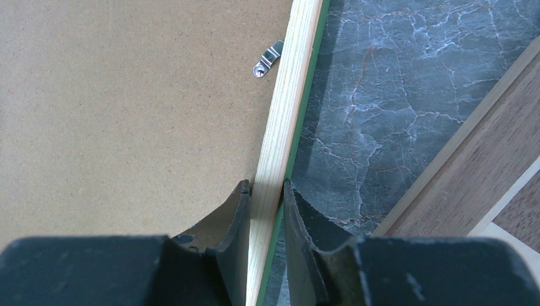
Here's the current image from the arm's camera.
the spot at pixel (181, 135) distance from lens: 17.0 cm.
the spot at pixel (76, 47) camera distance: 19.6 cm.
the spot at pixel (326, 64) distance from viewpoint: 15.4 cm.
the spot at pixel (257, 145) depth from viewpoint: 15.8 cm.
the spot at pixel (268, 96) z distance from camera: 15.7 cm.
line length the spot at pixel (181, 135) to the spot at pixel (268, 96): 5.9 cm.
